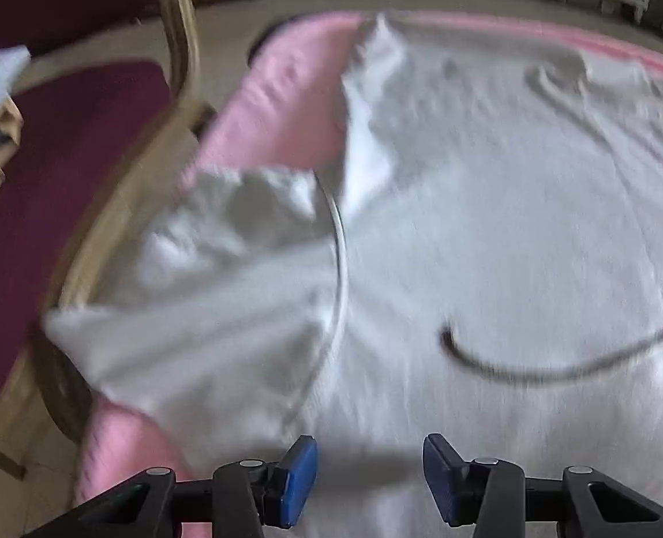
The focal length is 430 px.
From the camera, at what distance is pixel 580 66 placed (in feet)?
1.124

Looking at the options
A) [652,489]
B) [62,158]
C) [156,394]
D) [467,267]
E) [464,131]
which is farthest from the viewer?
[464,131]

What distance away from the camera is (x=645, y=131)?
292 mm

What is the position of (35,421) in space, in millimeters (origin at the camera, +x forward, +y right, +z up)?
(202, -182, -81)

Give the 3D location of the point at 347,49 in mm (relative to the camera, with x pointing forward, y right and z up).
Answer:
(395, 11, 224)

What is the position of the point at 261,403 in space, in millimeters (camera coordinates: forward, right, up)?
(169, -30, -54)

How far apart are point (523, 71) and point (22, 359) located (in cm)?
45.3

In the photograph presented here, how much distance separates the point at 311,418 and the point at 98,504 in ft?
0.337

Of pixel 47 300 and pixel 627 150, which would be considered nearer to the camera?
pixel 47 300

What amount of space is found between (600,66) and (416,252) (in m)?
0.377

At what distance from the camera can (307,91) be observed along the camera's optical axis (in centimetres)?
34.2

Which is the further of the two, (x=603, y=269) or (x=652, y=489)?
(x=603, y=269)

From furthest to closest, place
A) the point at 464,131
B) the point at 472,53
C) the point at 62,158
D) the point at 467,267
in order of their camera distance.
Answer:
the point at 472,53, the point at 464,131, the point at 62,158, the point at 467,267

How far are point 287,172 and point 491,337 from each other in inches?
5.78

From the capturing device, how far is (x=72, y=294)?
21.6 cm

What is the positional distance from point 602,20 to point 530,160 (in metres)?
2.221

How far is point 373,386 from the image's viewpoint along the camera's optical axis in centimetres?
17.2

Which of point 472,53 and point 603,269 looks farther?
point 472,53

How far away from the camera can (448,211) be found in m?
0.234

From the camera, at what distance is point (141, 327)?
0.203m

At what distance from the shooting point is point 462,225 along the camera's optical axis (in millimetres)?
227

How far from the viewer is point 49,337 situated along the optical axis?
19.3 centimetres

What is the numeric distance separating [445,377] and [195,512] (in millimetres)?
120
